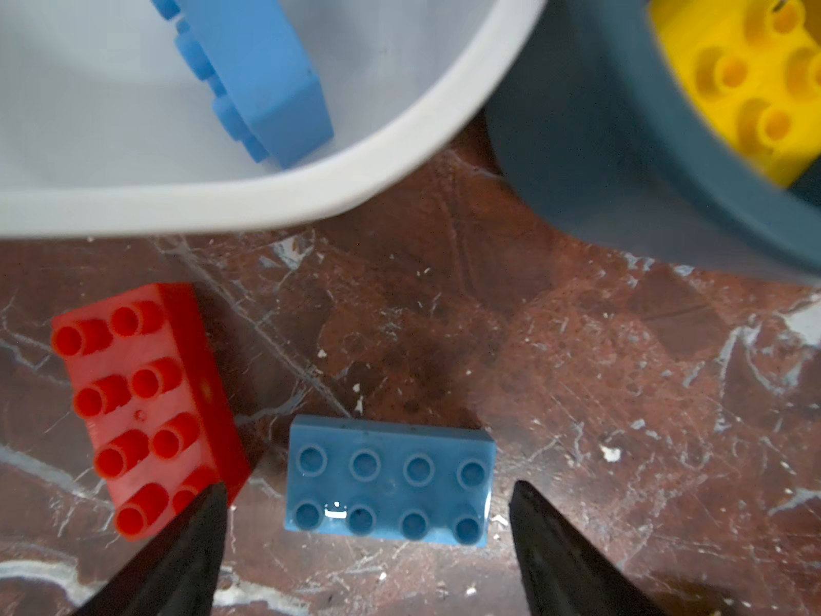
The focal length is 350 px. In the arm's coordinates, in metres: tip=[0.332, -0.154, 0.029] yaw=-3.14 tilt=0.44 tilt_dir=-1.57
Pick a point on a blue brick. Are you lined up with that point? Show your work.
Blue brick: at (389, 483)
Going straight down, the gripper lands at: (364, 488)
Error right in the image: about 0.008 m
Error up in the image: about 0.002 m
Image right, in the arm's axes = (cos(yaw), sin(yaw)) = (cos(-3.14), sin(-3.14)) = (-1.000, -0.002)
Image up, in the arm's axes = (-sin(yaw), cos(yaw)) = (0.002, -1.000)
Move = error right * image right + error up * image up = 0.008 * (-1.000, -0.002) + 0.002 * (0.002, -1.000) = (-0.008, -0.002) m
Target = tip + move = (0.332, -0.154) + (-0.008, -0.002) = (0.324, -0.156) m
Length of the move = sqrt((-0.008)^2 + (-0.002)^2) = 0.008 m
Lined up (within 0.02 m)? 0.008 < 0.02, so yes
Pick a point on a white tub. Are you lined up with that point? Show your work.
White tub: at (196, 208)
Going straight down, the gripper lands at: (364, 488)
Error right in the image: about -0.023 m
Error up in the image: about 0.065 m
Image right, in the arm's axes = (cos(yaw), sin(yaw)) = (cos(-3.14), sin(-3.14)) = (-1.000, -0.002)
Image up, in the arm's axes = (-sin(yaw), cos(yaw)) = (0.002, -1.000)
Move = error right * image right + error up * image up = -0.023 * (-1.000, -0.002) + 0.065 * (0.002, -1.000) = (0.023, -0.065) m
Target = tip + move = (0.332, -0.154) + (0.023, -0.065) = (0.355, -0.219) m
Length of the move = sqrt(0.023^2 + (-0.065)^2) = 0.069 m
Lined up (within 0.02 m)? 0.069 >= 0.02, so no
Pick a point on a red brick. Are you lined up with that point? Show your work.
Red brick: at (149, 406)
Going straight down, the gripper lands at: (364, 488)
Error right in the image: about -0.060 m
Error up in the image: about 0.026 m
Image right, in the arm's axes = (cos(yaw), sin(yaw)) = (cos(-3.14), sin(-3.14)) = (-1.000, -0.002)
Image up, in the arm's axes = (-sin(yaw), cos(yaw)) = (0.002, -1.000)
Move = error right * image right + error up * image up = -0.060 * (-1.000, -0.002) + 0.026 * (0.002, -1.000) = (0.060, -0.026) m
Target = tip + move = (0.332, -0.154) + (0.060, -0.026) = (0.392, -0.180) m
Length of the move = sqrt(0.060^2 + (-0.026)^2) = 0.065 m
Lined up (within 0.02 m)? 0.065 >= 0.02, so no
